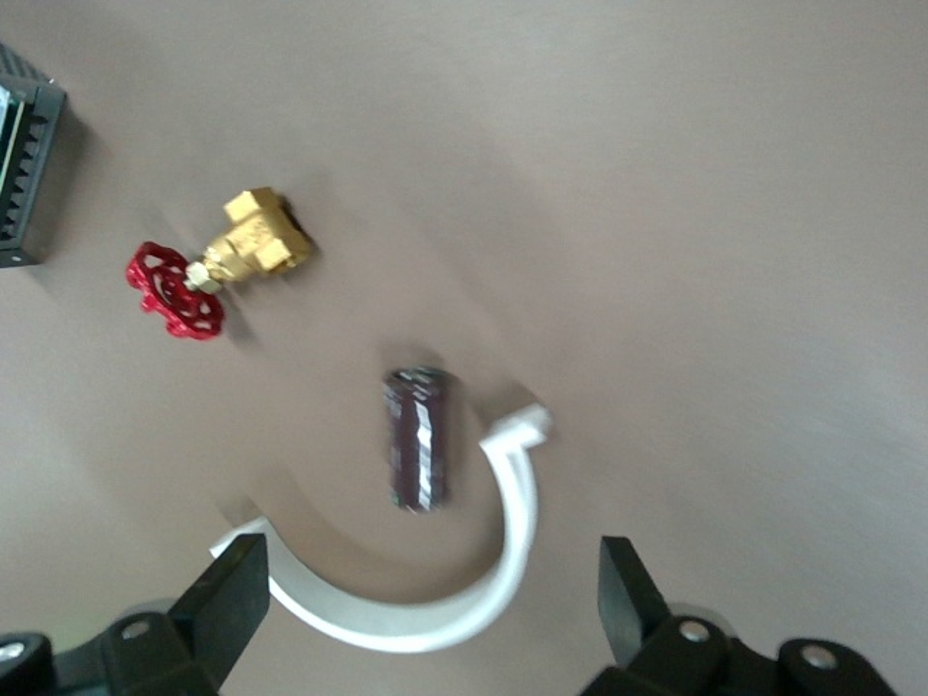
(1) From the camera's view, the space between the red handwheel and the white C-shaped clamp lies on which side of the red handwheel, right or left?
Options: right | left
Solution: right
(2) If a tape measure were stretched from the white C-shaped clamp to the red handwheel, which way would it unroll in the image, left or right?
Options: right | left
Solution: left
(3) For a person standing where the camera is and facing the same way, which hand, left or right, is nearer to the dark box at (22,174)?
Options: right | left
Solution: left
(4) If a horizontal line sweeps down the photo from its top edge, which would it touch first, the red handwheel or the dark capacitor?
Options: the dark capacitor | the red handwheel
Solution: the red handwheel
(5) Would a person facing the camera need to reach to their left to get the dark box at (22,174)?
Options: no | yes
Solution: no
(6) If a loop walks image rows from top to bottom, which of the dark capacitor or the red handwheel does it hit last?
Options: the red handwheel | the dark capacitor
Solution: the dark capacitor
